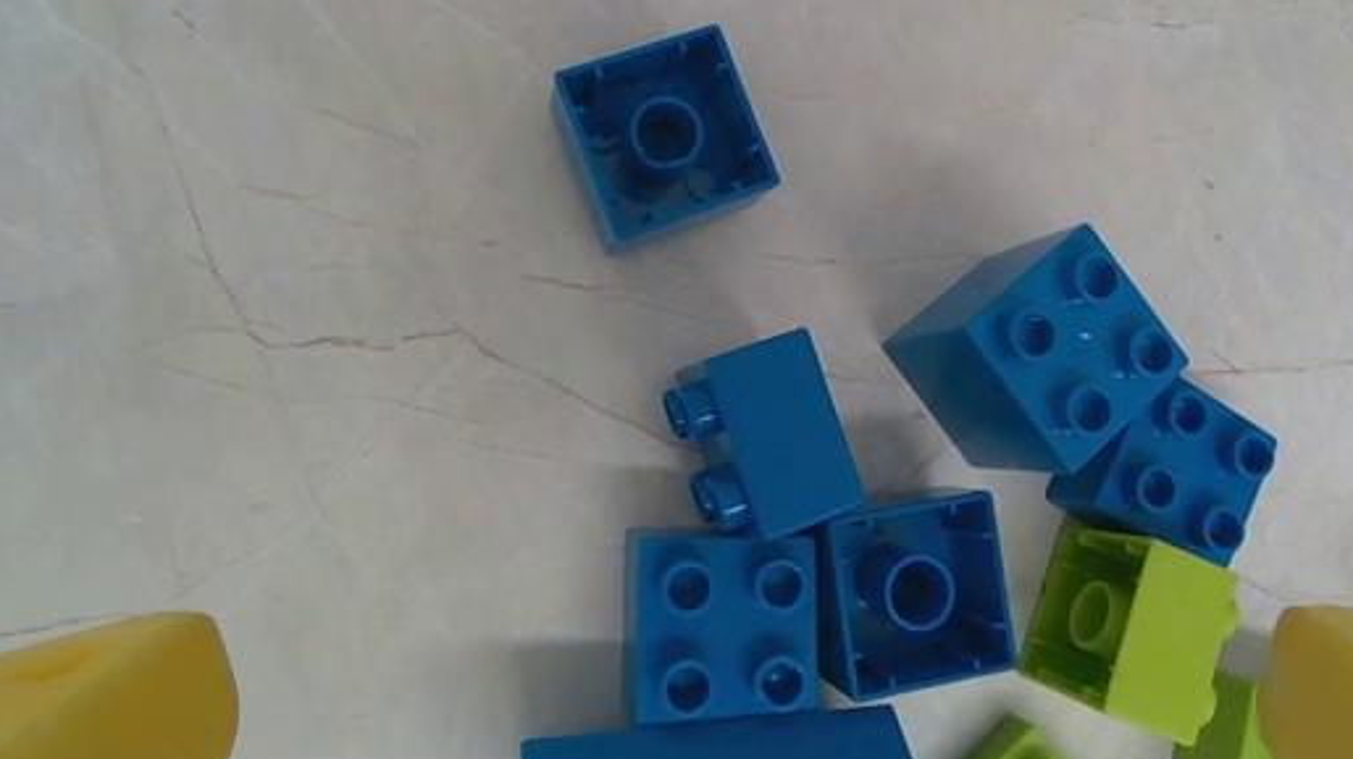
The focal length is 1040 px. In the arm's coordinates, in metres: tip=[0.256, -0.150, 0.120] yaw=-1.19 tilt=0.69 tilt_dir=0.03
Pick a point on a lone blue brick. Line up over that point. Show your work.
Lone blue brick: pixel (668, 132)
Spot straight below the gripper: (590, 569)
Error right in the image ≈ 0.010 m
Error up in the image ≈ 0.078 m
Image right, in the arm's axes = (cos(yaw), sin(yaw)) = (cos(-1.19), sin(-1.19)) = (0.372, -0.928)
Image up, in the arm's axes = (-sin(yaw), cos(yaw)) = (0.928, 0.372)
Move = error right × image right + error up × image up = 0.010 × (0.372, -0.928) + 0.078 × (0.928, 0.372) = (0.076, 0.020) m
Target = tip + move = (0.256, -0.150) + (0.076, 0.020) = (0.332, -0.130) m
Distance to move = √(0.076² + 0.020²) = 0.079 m
Lined up already (within 0.02 m)? 0.079 ≥ 0.02, so no
